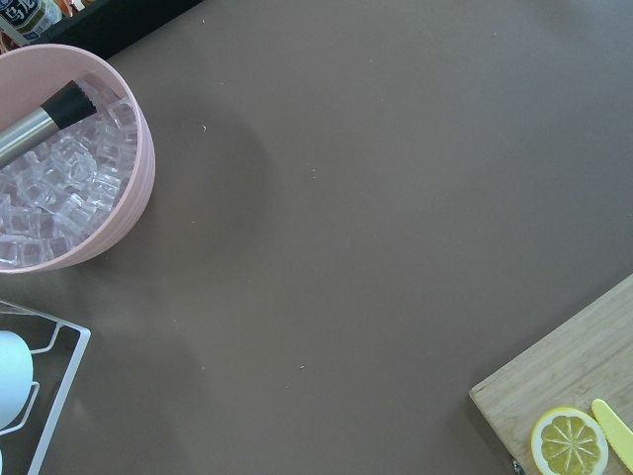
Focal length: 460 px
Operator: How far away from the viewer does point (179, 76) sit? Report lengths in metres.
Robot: 0.485 m
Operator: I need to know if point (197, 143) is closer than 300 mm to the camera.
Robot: No
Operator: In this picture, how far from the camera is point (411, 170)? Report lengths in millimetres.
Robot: 437 mm
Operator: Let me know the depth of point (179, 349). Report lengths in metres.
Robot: 0.426 m
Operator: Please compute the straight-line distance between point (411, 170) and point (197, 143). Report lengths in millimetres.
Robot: 216 mm
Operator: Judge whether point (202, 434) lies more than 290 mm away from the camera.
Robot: Yes
